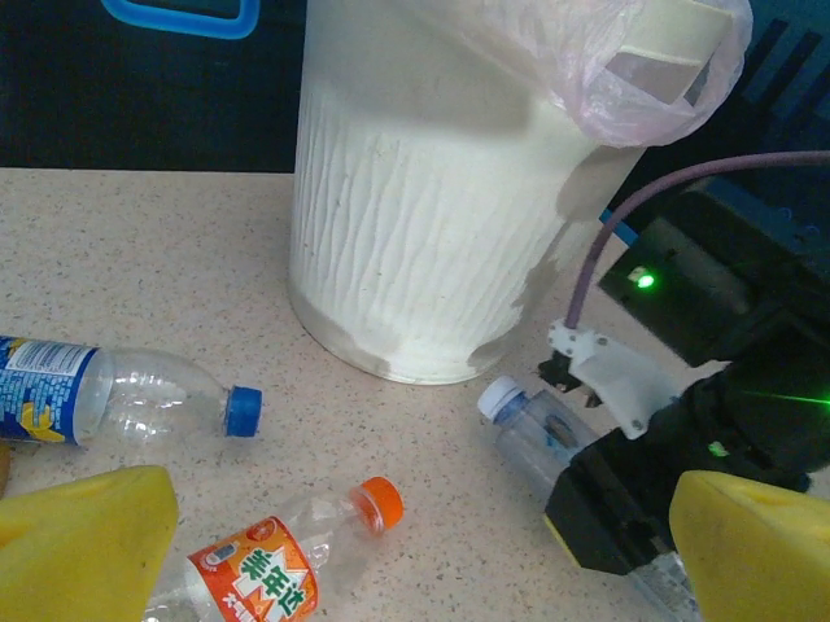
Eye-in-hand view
If the image were mirrored left-to-right, which side would the blue-labelled bottle located at (542,433) be on relative to the orange label located at (257,575), left or right?
Answer:
Left
To make the orange label located at (257,575)'s bounding box enclose the blue-labelled bottle located at (542,433) as well, do you extend it on the left or right side?
Answer:
Right
At a constant speed, which of the orange label located at (257,575) or the blue-labelled bottle located at (542,433) would the camera reach sooner if heading straight for it?
Answer:
The orange label
